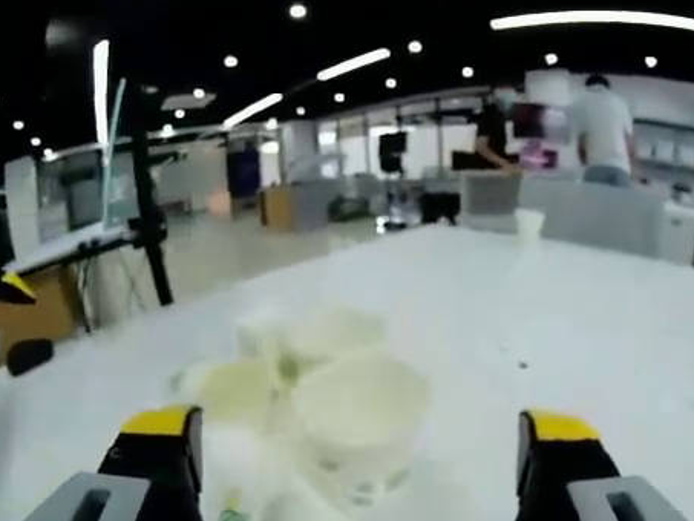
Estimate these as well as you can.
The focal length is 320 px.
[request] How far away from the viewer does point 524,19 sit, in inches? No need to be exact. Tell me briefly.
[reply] In camera coordinates, point 524,19 has a depth of 87 inches.
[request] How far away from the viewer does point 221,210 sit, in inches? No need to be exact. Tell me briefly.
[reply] In camera coordinates, point 221,210 has a depth of 211 inches.
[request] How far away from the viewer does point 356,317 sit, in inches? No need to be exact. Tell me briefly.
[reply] In camera coordinates, point 356,317 has a depth of 10 inches.
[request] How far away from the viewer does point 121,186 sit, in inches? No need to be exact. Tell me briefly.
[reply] In camera coordinates, point 121,186 has a depth of 179 inches.
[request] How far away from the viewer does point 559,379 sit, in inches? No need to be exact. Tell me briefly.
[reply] In camera coordinates, point 559,379 has a depth of 10 inches.
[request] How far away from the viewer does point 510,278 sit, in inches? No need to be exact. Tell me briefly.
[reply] In camera coordinates, point 510,278 has a depth of 21 inches.
